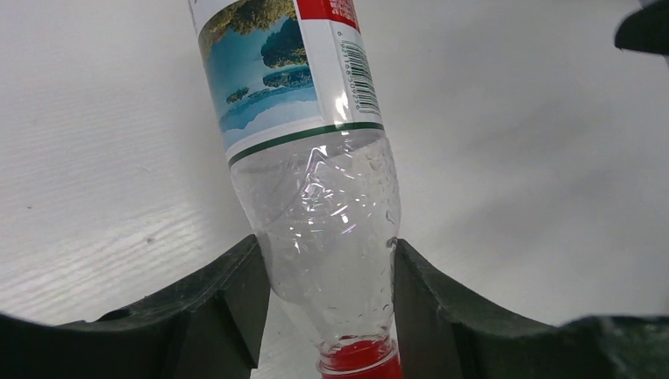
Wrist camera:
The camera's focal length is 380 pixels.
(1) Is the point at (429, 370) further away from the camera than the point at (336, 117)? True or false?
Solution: False.
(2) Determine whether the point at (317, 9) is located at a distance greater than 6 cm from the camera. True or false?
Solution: True.
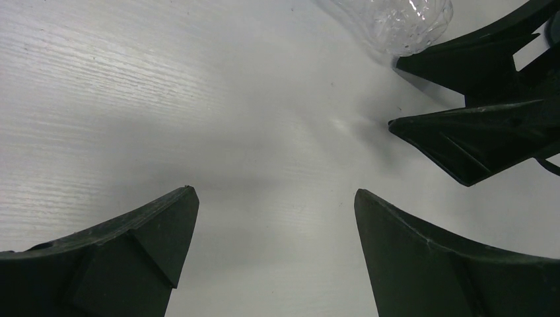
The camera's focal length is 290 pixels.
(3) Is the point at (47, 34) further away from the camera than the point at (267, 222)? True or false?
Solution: False.
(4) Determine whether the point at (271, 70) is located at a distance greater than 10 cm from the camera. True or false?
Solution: True.
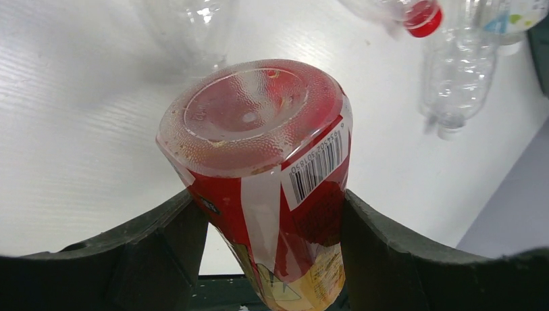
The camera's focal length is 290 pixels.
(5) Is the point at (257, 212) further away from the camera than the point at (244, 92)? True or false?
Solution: False.
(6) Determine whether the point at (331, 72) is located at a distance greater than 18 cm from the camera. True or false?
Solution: True.
